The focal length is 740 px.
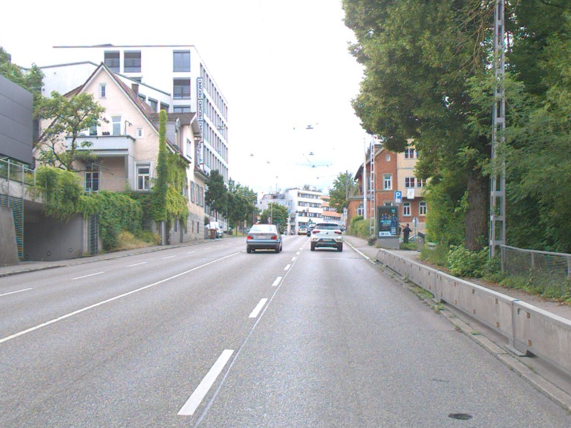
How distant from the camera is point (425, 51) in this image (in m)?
19.2

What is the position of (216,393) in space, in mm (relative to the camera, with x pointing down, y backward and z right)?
(1562, -6805, -628)

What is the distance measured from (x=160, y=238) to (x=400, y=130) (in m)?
33.6

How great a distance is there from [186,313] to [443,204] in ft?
62.7

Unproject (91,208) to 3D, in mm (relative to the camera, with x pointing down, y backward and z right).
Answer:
(-290, -42121, -10778)

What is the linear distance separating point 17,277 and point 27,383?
17.8 meters

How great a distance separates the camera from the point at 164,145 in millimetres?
54587

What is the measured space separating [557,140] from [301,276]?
8.98 meters

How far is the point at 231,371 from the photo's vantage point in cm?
753

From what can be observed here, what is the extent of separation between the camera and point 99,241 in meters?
43.9

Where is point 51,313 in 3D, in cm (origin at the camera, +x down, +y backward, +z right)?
(159, -1267, -391)

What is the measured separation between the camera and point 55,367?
8.02 meters

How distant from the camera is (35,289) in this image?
18.6m

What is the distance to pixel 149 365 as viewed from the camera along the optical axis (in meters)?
7.96

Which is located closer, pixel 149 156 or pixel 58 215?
pixel 58 215

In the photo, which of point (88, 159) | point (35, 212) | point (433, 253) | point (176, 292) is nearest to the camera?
point (176, 292)

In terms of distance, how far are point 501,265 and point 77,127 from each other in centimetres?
3870

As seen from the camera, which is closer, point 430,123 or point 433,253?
point 430,123

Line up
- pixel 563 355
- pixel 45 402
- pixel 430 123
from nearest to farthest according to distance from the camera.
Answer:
pixel 45 402 → pixel 563 355 → pixel 430 123

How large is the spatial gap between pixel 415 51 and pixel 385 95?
1.31 metres

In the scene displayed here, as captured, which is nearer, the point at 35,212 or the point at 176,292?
the point at 176,292

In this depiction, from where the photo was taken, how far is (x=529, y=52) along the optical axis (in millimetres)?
19642

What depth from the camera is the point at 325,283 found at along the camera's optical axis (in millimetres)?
18804
